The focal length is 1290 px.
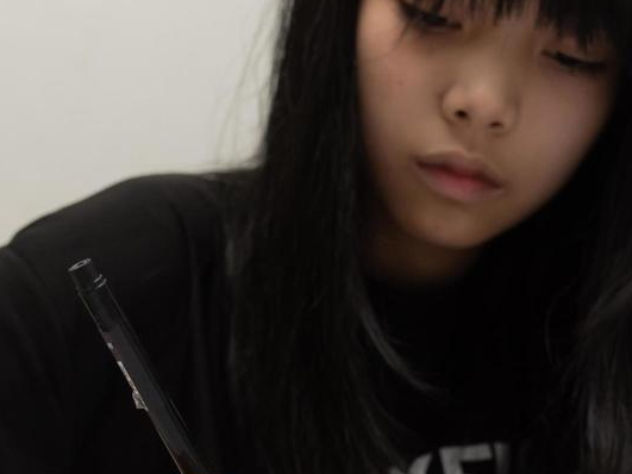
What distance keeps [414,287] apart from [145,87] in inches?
23.7

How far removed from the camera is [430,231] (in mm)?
864

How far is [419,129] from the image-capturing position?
2.70ft

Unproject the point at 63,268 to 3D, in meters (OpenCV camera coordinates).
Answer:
(-0.16, 0.02, 0.84)

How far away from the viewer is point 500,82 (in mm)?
796

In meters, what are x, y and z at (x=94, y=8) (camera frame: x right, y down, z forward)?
(-0.24, -0.25, 1.45)

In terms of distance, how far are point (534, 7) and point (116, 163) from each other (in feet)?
2.48

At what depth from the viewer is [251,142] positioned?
1451 mm

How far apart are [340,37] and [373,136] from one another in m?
0.07

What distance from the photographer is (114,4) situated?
146 cm

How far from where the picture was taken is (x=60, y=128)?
1.43 m

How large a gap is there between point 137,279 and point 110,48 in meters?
0.64

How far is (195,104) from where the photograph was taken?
150 cm

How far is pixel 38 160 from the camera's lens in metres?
1.42

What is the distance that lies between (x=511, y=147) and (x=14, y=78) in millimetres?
748

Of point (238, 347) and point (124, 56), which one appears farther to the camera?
point (124, 56)

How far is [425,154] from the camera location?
0.83 meters

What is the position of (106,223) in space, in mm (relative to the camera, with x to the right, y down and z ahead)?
(-143, -9, 885)

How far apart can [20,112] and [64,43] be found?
9 cm
